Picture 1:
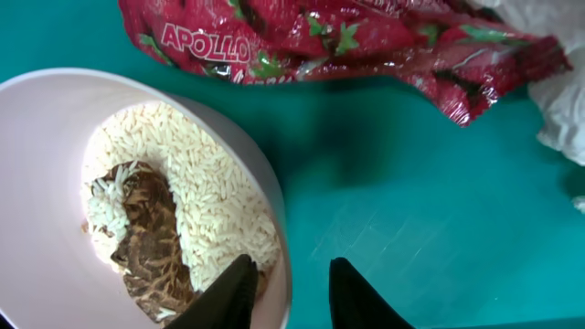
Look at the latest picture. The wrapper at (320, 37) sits 3.3 inches from the camera.
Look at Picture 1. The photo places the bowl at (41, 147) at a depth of 4.7 inches.
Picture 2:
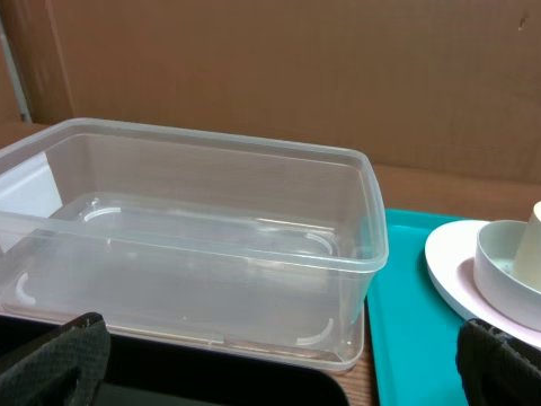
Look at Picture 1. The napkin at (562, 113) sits 2.9 inches from the camera.
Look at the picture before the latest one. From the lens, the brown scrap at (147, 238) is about 4.7 inches away.
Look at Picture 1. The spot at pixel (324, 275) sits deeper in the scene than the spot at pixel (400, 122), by 1.1 inches.
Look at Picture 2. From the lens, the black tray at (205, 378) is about 9.3 inches away.
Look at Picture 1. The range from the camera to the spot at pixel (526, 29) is 2.7 inches.
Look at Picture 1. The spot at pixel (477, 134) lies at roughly 4.3 inches from the camera.
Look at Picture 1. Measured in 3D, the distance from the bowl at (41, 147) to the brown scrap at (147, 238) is 2.2 inches.
